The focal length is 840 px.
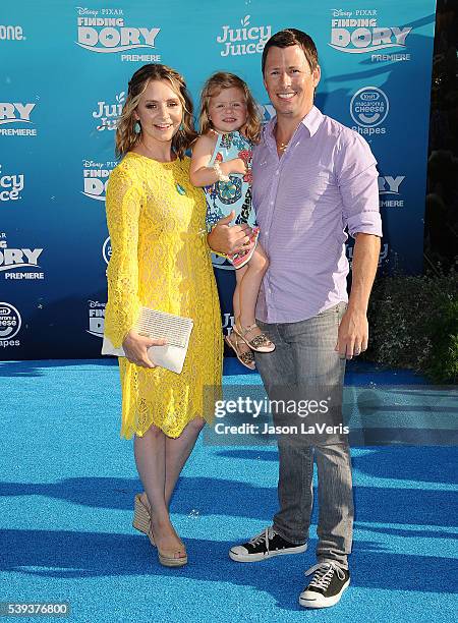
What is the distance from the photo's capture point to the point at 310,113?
3.35 m

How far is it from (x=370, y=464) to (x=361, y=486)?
41 cm

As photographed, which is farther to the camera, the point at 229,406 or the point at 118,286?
the point at 229,406

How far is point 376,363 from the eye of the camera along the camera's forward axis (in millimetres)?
8102

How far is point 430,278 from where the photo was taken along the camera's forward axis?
8.37m

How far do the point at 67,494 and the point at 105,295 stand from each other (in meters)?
3.98

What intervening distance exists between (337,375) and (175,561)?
111 cm

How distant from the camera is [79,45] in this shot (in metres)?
8.02

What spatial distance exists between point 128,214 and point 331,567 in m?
1.66

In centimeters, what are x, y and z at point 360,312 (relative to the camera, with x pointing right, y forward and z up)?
(51, 322, 0)

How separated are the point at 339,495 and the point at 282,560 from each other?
1.89 ft

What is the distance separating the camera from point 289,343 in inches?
136

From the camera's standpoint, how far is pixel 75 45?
8016 mm

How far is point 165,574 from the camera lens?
11.8 feet

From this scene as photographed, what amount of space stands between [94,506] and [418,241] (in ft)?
17.3

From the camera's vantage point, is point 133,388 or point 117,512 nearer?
point 133,388

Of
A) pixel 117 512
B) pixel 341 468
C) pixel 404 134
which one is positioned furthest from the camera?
pixel 404 134

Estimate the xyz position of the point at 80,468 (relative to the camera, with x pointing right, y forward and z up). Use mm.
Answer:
(-886, 5020, -941)

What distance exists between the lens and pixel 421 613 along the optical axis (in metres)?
3.29

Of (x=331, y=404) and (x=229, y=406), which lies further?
(x=229, y=406)

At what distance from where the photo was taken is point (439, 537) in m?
3.99

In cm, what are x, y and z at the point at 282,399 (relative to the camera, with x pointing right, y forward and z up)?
(23, 354, -37)

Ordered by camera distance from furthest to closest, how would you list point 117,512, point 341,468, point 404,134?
point 404,134 > point 117,512 > point 341,468
